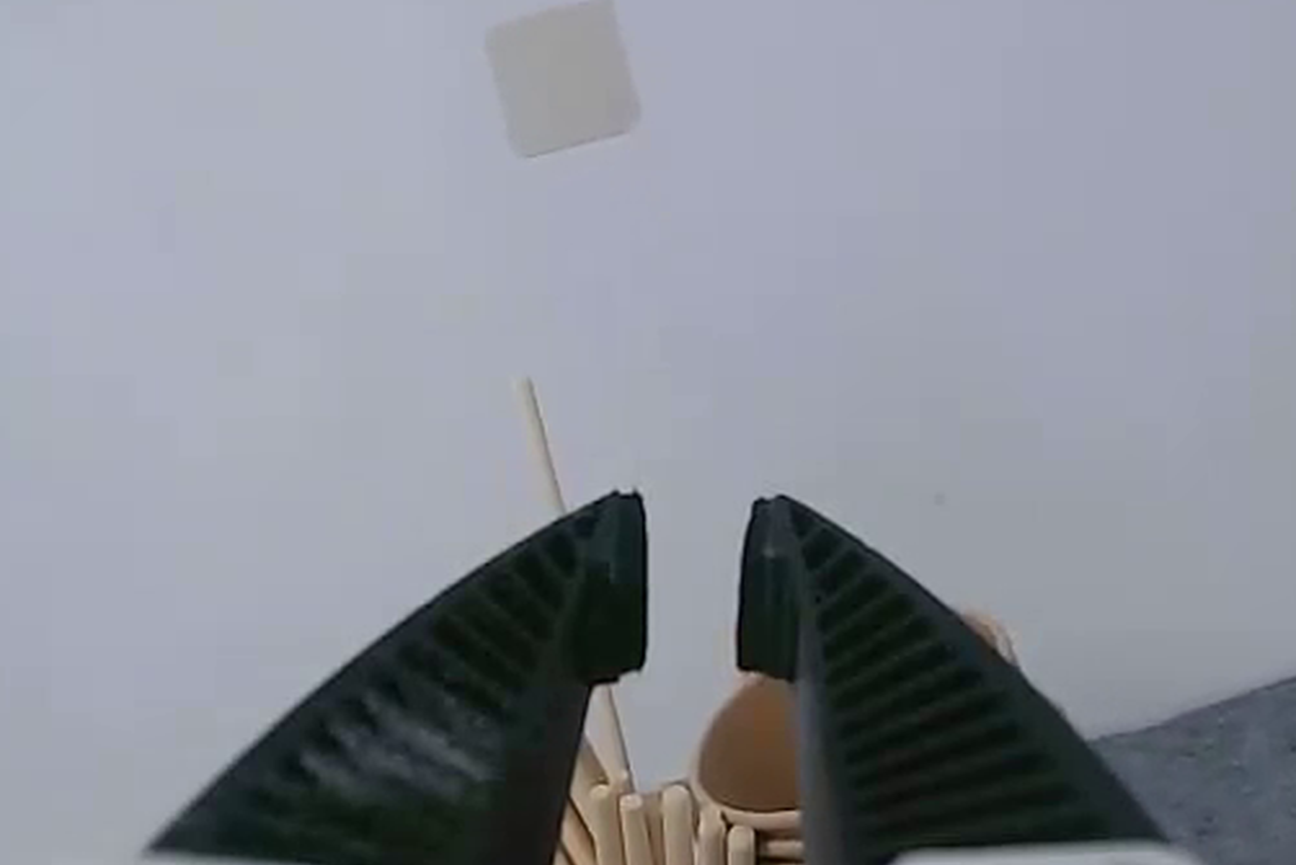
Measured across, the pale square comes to 56 millimeters.
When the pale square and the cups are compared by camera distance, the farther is the pale square.
